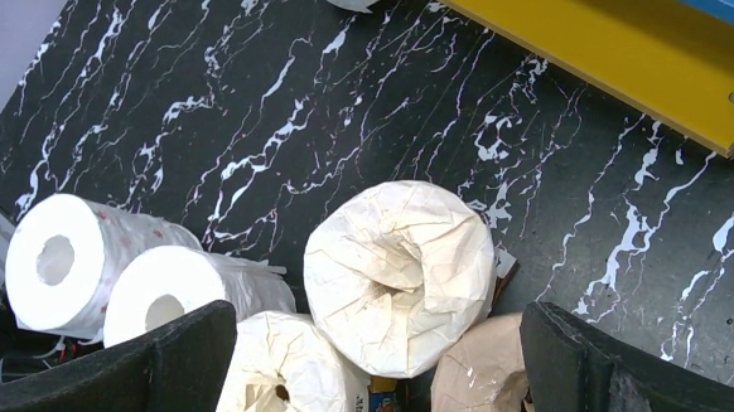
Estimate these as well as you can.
Is the tan roll located at (481, 387) down or up from the paper towel wrapper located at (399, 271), going by the image? down
As pictured, is the tan roll located at (481, 387) to the left or the right of the gripper fingers? right
Please say whether the white roll located at (169, 281) appears left or right of the tan roll located at (481, 387) in the photo. left
The paper towel wrapper stays where it is. Does the white roll located at (169, 281) need to be moved left or right to reach it? right
From what you can see on screen, is the white roll located at (169, 281) up or down from the tan roll located at (481, 387)? up
